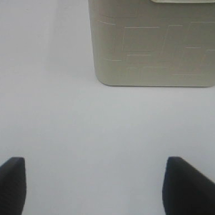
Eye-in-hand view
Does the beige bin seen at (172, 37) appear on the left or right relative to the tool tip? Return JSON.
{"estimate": "right"}

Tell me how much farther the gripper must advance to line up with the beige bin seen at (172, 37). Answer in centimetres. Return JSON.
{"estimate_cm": 28.0}

